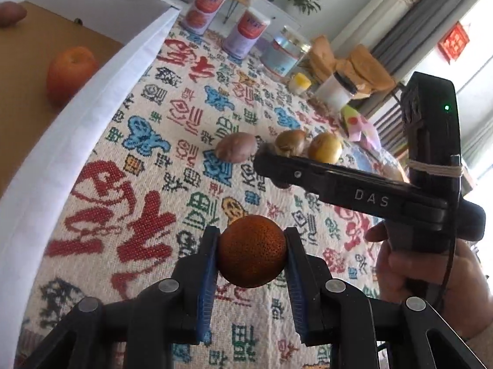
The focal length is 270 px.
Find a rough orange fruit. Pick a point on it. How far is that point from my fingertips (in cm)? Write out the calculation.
Where the fingertips would meet: pixel (248, 235), depth: about 13.1 cm
Rough orange fruit: pixel (253, 251), depth: about 10.3 cm
Forward = object depth - fingertip depth = 10.3 - 13.1 = -2.8 cm
Right of the fingertips: about 0.2 cm
Down from the fingertips: about -0.1 cm
Distance = sqrt(forward^2 + right^2 + down^2) = sqrt((-2.8)^2 + 0.2^2 + (-0.1)^2) = 2.8 cm
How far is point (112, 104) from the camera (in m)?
0.253
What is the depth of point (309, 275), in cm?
8.4
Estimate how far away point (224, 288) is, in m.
0.240
